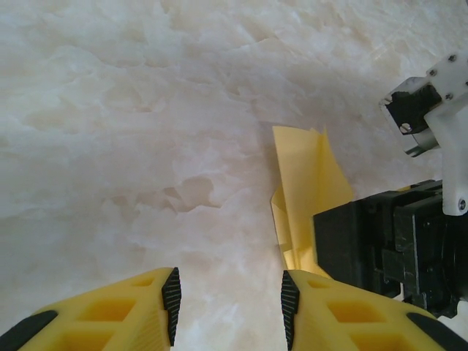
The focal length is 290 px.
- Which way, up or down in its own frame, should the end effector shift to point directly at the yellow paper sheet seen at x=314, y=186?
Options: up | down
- down
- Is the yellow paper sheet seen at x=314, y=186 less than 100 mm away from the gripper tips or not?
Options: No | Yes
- No
